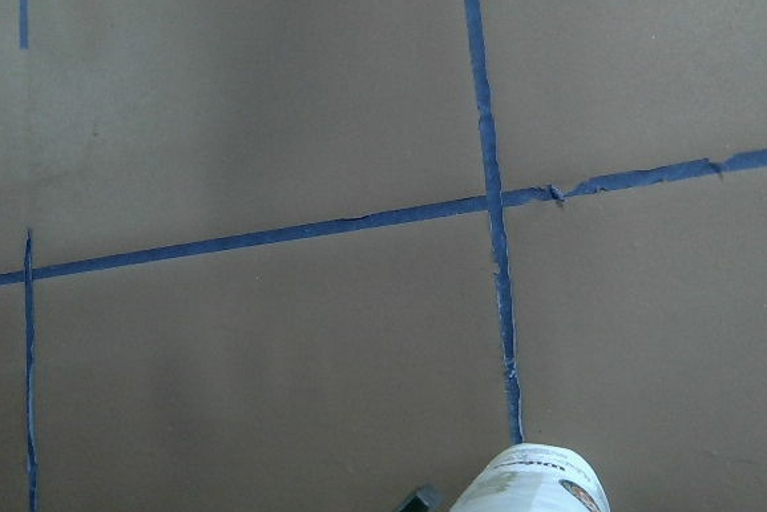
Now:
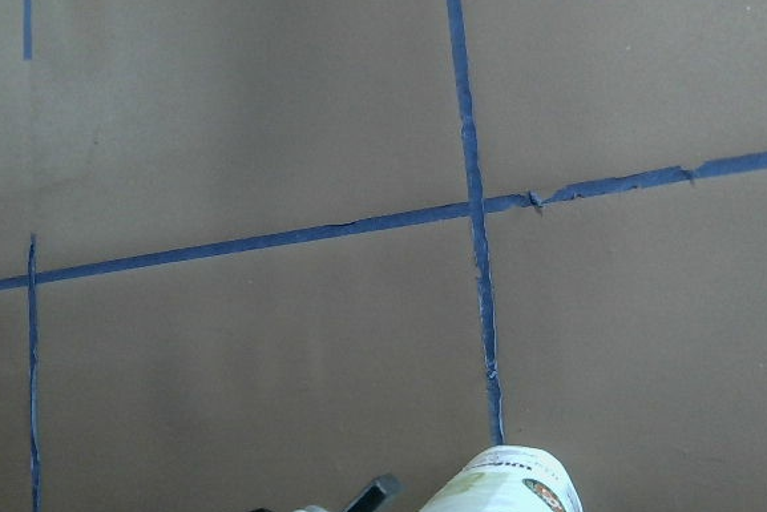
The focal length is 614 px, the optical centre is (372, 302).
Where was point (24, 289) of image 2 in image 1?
[21, 285]
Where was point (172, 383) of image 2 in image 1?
[175, 383]
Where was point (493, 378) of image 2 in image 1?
[512, 377]
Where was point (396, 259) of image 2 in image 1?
[411, 255]
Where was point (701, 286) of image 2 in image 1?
[729, 282]
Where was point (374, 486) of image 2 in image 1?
[415, 497]
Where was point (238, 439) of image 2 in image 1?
[245, 441]
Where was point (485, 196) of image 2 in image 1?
[504, 189]
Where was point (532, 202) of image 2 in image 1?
[553, 196]
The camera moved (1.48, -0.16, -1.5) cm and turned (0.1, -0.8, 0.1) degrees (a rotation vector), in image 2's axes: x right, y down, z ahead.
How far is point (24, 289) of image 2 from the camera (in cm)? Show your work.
In image 1: (21, 285)
Lens distortion: small
Corrected for the turn = (21, 285) rotated by (-0.1, 0.8, -0.1) degrees = (32, 287)
Disparity in x = 32 - 24 = 8 px, too small to triangulate
Depth by eye ≈ 55.0 cm
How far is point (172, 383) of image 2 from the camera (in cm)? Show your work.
In image 1: (175, 383)
Lens distortion: small
Corrected for the turn = (175, 383) rotated by (-0.1, 0.8, -0.1) degrees = (185, 384)
Disparity in x = 185 - 172 = 13 px
Pixels from centre = 185 - 372 = -187 px
Depth = (focal length × move right - pixels from centre × move ahead) / disparity = (614 × 1.48 - (-187) × (-1.5)) / 13 = (908.72 - 280.5) / 13 = 628.22 / 13 = 48.3 cm
